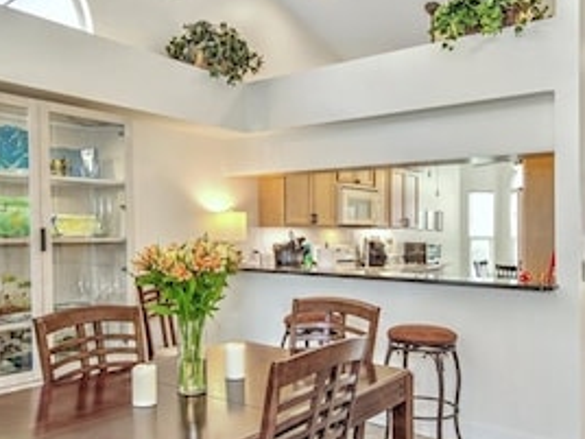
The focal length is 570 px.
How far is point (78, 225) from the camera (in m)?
3.812
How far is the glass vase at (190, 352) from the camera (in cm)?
205.9
